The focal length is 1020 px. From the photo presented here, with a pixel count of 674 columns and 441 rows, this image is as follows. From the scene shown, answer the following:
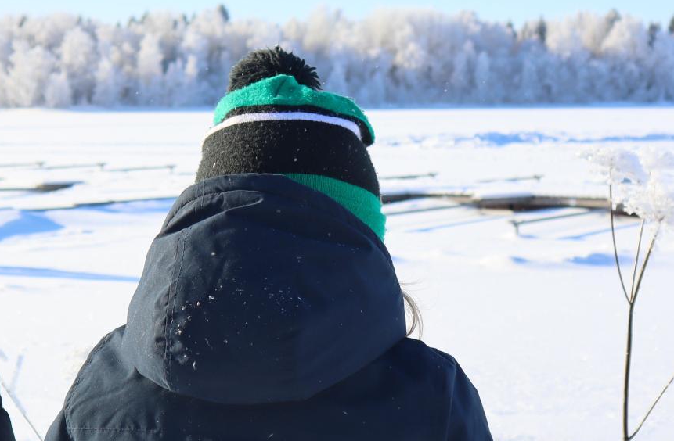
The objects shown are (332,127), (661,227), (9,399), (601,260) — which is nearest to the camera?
(332,127)

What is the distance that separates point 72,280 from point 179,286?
8.06 meters

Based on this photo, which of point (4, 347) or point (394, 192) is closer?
point (4, 347)

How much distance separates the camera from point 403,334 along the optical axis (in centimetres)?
129

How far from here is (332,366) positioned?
3.91ft

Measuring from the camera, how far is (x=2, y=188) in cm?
1758

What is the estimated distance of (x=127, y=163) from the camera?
23.5m

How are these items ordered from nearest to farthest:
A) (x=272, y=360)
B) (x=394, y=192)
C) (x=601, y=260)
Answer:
1. (x=272, y=360)
2. (x=601, y=260)
3. (x=394, y=192)

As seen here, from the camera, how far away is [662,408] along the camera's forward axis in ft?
17.1

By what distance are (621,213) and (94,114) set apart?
48043 mm

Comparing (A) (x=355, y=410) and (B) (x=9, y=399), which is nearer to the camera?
(A) (x=355, y=410)

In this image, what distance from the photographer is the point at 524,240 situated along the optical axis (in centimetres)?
1139

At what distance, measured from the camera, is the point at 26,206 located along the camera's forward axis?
589 inches

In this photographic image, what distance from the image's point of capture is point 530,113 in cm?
5534

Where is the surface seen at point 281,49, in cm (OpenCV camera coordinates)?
(-9, -26, 155)

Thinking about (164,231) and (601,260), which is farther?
(601,260)

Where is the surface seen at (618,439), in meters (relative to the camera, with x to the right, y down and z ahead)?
(1.41, 1.09, 5.15)

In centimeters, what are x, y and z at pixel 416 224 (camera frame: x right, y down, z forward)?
(100, 5, 1286)

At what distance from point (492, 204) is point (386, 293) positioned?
13.4m

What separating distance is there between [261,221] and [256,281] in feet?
0.28

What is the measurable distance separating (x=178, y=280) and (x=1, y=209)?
12.9 meters

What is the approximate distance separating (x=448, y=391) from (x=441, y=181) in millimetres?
17505

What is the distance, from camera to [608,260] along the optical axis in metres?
9.82
